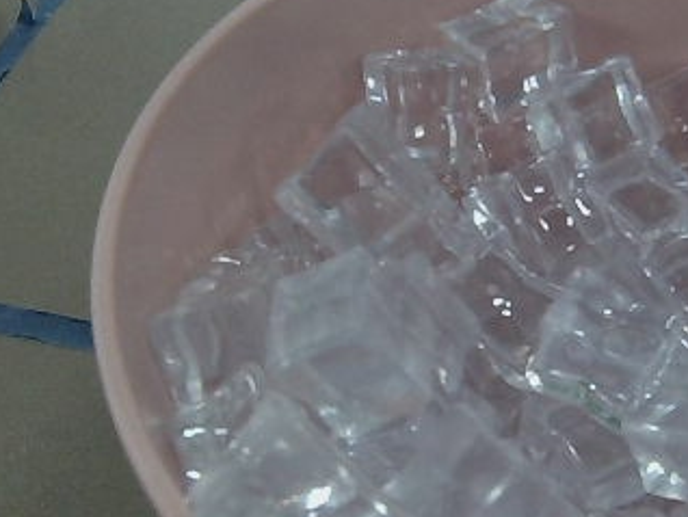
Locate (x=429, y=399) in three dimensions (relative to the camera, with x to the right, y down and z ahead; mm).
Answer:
(16, 26, 182)

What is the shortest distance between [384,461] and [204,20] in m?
0.238

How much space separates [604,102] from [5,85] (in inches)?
8.25

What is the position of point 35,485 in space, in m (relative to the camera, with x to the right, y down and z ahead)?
(-0.075, 0.055, 0.250)

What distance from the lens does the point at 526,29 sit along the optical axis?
9.59 inches

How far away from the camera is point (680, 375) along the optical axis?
7.77 inches

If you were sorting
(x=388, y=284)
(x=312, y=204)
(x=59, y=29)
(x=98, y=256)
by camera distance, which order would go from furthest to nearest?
(x=59, y=29)
(x=312, y=204)
(x=388, y=284)
(x=98, y=256)

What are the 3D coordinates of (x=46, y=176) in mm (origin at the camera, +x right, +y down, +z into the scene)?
(-91, -25, 322)

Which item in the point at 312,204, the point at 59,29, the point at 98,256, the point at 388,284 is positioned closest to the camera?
the point at 98,256

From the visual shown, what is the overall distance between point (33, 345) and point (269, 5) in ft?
0.378

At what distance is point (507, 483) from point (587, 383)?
0.138 feet

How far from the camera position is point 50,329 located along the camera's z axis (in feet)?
0.924

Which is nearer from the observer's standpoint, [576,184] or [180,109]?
[180,109]

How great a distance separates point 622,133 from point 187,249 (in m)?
0.111

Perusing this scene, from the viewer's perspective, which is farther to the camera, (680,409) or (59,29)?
(59,29)

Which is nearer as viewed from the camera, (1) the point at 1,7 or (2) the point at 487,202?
(2) the point at 487,202

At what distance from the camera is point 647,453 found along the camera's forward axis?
0.628 feet

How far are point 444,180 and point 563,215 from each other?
3.0 centimetres

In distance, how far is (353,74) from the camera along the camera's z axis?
0.243 metres

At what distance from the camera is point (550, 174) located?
0.235 m

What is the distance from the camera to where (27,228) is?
0.308 metres

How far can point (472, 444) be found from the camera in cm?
17.2

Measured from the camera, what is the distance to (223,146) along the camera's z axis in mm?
216
